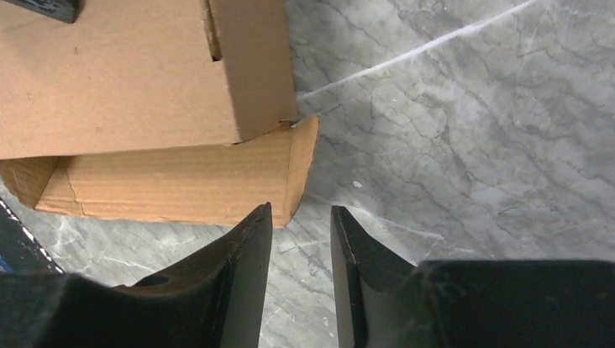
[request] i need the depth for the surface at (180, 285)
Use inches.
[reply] 2.8 in
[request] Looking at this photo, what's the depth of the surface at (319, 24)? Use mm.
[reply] 161 mm
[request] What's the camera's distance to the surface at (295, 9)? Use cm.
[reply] 16.3 cm
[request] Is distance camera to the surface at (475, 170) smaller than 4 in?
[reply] no
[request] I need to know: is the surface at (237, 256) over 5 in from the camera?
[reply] no
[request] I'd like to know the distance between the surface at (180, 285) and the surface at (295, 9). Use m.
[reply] 0.134 m
